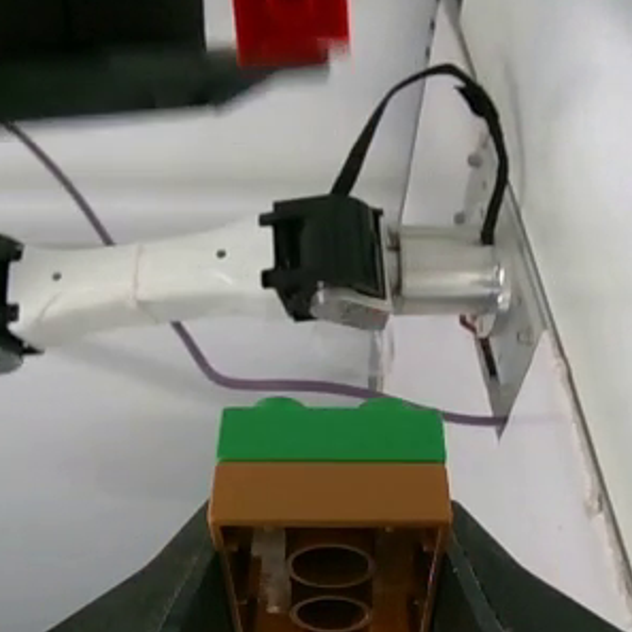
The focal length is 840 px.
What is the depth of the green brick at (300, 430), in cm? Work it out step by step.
Real span ≈ 3.1 cm
Opposite edges: (222, 430), (443, 430)
Span in pixels = 443 − 222 = 221 px
Depth = focal length × real span / span in pixels = 840 × 3.1 / 221 = 11.8 cm
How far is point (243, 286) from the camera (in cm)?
56.8
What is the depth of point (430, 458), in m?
0.113
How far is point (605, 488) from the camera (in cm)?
45.4
